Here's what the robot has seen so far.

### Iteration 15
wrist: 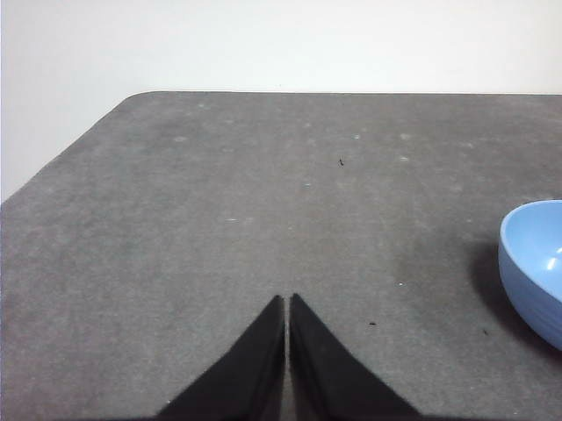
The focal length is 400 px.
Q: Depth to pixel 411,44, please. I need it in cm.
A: It's about 65.3 centimeters away.

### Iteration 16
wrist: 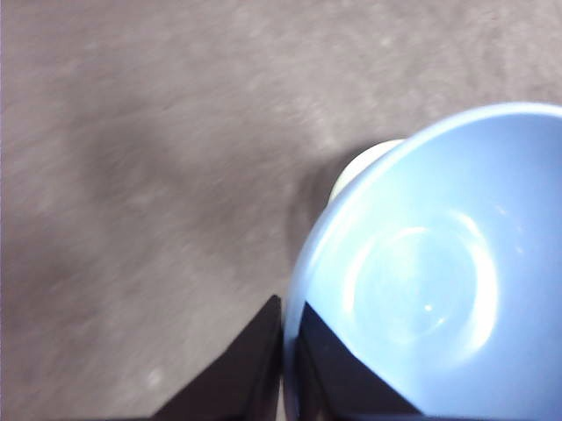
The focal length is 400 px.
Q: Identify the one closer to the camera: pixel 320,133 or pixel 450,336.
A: Pixel 450,336 is in front.
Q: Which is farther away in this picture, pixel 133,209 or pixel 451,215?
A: I'd go with pixel 133,209.
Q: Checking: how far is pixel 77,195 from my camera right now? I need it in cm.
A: About 31.3 centimeters.
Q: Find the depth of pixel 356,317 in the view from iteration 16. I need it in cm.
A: Looks like 15.2 centimeters.
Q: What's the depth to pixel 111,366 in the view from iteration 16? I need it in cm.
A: About 28.0 centimeters.
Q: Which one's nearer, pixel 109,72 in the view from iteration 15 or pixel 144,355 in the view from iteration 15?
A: Going with pixel 144,355 in the view from iteration 15.
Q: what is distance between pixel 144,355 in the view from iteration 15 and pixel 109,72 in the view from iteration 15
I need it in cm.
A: Just about 58.4 centimeters.
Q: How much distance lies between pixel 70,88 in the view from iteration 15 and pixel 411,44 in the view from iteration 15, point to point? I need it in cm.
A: Roughly 58.2 centimeters in a straight line.
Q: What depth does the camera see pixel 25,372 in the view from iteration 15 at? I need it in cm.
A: About 23.3 centimeters from the camera.
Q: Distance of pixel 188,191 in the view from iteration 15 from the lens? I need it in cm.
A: 41.0 centimeters, roughly.
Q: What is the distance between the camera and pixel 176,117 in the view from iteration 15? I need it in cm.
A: Maybe 59.8 centimeters.
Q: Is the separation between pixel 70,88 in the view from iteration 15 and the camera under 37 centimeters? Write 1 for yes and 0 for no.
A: 0
